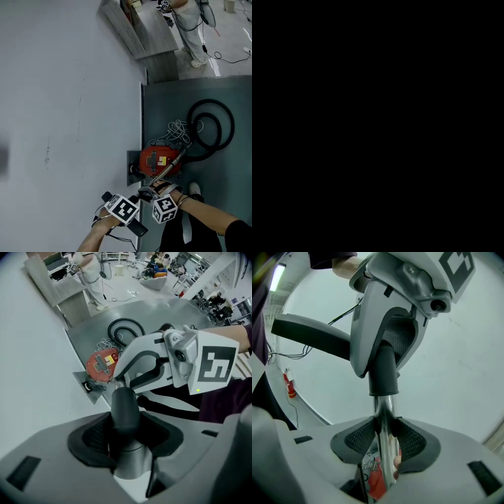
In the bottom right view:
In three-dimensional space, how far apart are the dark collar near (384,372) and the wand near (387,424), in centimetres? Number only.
6.7

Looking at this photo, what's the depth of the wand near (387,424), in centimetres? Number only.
7.4

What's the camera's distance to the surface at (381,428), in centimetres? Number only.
7.3

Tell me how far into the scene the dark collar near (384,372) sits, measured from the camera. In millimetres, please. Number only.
105

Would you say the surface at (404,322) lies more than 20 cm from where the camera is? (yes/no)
no

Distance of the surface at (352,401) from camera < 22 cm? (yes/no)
no

